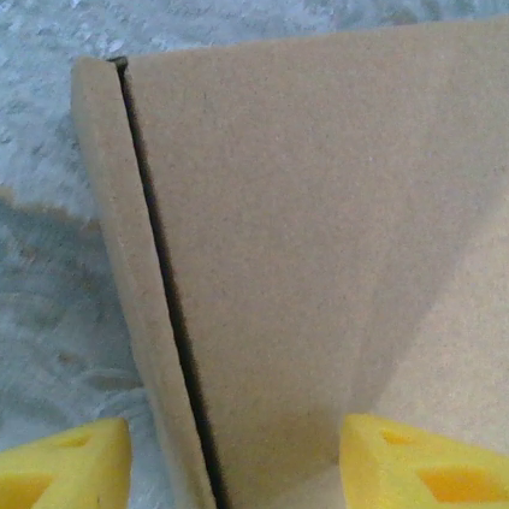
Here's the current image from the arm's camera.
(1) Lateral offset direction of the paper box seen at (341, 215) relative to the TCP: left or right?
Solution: right
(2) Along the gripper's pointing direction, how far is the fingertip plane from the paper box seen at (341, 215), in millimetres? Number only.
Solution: 25
